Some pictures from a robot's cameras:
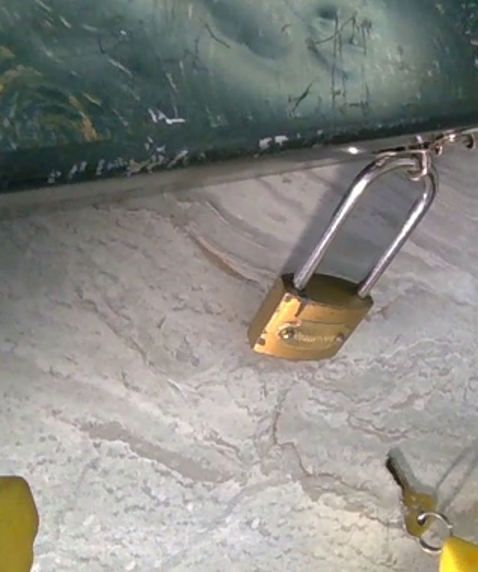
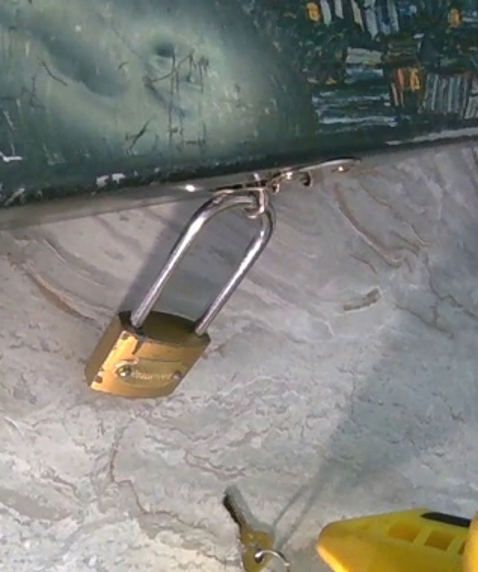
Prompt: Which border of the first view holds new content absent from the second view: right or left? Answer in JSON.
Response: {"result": "left"}

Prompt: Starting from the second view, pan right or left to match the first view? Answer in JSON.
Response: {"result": "left"}

